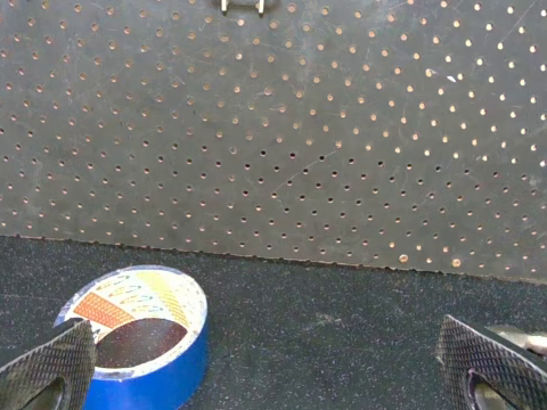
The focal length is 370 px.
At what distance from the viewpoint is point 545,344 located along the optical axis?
0.28 m

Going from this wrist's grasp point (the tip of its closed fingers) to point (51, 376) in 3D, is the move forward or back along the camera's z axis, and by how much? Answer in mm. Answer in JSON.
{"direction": "back", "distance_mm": 22}

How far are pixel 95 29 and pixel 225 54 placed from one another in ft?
0.34

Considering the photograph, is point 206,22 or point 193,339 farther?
point 206,22

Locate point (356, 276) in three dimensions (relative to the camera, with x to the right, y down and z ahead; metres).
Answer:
(0.078, 0.067, 0.352)

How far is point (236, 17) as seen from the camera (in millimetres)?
287

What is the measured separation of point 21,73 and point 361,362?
1.171 ft

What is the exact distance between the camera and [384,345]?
28.4 centimetres

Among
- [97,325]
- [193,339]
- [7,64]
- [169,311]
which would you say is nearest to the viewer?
[193,339]

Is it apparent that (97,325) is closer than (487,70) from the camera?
Yes

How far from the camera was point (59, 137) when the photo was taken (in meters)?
0.33

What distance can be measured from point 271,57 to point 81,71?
0.16 metres

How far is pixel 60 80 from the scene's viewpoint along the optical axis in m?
0.31

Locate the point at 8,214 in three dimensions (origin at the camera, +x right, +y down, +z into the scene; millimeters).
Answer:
(-255, 9, 353)

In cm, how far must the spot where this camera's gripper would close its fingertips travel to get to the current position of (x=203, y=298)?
14.9

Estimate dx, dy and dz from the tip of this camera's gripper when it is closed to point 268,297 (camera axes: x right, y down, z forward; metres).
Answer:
(-0.003, 0.048, 0.220)

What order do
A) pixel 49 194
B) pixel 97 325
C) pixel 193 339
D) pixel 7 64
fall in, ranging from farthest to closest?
pixel 49 194 > pixel 7 64 > pixel 97 325 > pixel 193 339

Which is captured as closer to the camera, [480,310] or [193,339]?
[193,339]

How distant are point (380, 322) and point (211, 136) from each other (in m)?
0.21

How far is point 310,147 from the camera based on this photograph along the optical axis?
1.059 ft

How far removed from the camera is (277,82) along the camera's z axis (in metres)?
0.30

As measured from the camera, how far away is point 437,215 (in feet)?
1.12

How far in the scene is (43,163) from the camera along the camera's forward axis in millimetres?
335

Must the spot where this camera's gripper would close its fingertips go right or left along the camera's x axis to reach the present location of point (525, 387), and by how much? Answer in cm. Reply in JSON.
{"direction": "right", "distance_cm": 4.7}

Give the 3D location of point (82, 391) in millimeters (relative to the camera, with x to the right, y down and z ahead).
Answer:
(-47, 46, 89)

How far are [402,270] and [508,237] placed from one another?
0.10 metres

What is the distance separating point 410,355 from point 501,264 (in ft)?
0.50
